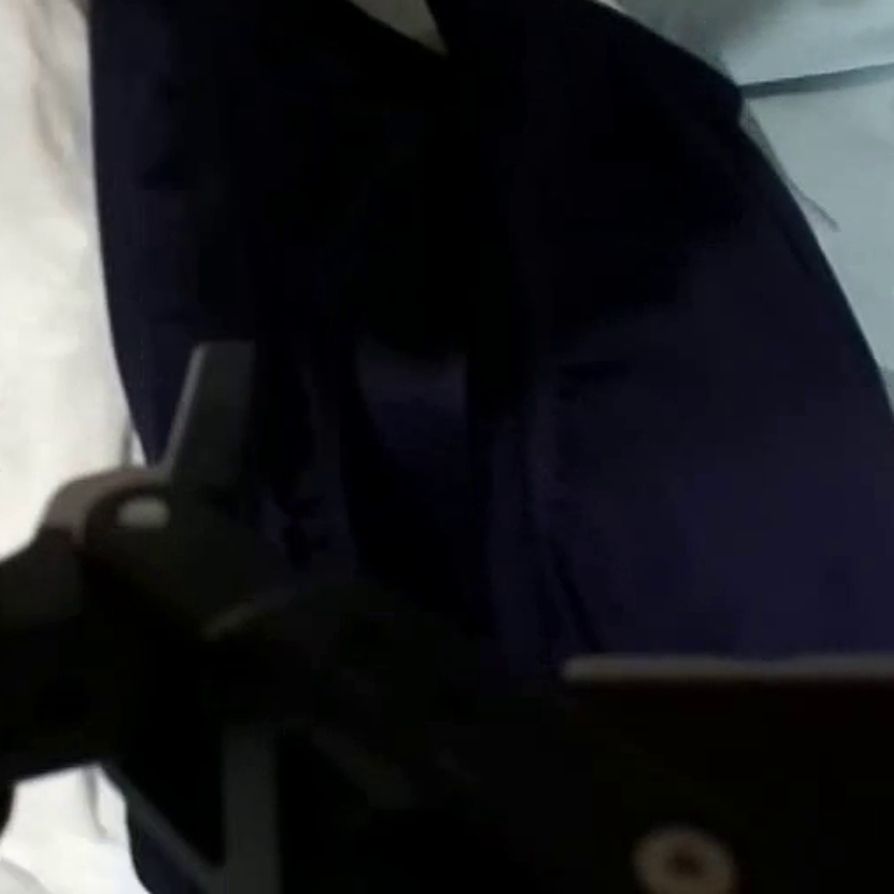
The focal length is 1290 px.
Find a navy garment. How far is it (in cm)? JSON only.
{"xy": [574, 430], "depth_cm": 26.4}
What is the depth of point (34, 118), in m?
0.25
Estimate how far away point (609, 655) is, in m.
0.26
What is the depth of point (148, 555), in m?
0.11
